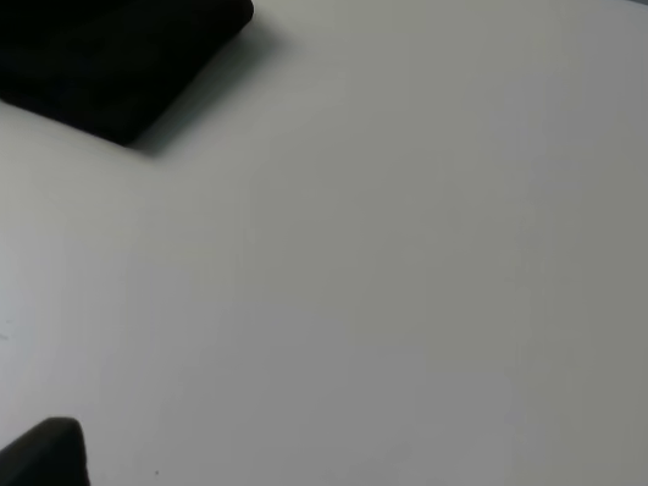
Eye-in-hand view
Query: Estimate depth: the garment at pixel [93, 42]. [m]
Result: About 0.536 m
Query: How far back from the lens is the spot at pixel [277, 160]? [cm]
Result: About 49.2 cm
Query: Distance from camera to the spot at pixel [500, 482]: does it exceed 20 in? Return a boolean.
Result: False
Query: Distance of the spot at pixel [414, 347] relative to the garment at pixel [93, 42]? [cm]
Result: About 31.6 cm
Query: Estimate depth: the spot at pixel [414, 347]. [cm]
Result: About 41.4 cm
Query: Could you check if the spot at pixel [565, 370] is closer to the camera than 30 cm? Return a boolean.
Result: False
